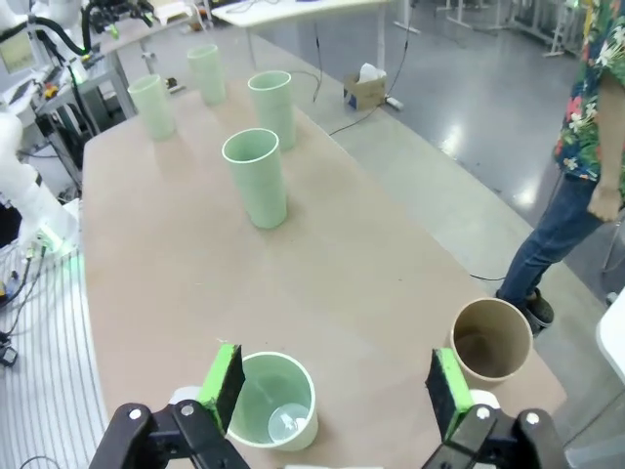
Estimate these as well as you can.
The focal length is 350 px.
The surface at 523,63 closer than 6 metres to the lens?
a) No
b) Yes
b)

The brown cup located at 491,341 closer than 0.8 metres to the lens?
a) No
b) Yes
b)

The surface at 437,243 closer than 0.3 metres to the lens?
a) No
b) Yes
a)

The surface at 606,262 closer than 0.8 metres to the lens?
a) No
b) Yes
a)

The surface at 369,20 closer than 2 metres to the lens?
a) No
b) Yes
a)

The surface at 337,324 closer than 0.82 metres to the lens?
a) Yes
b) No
a)

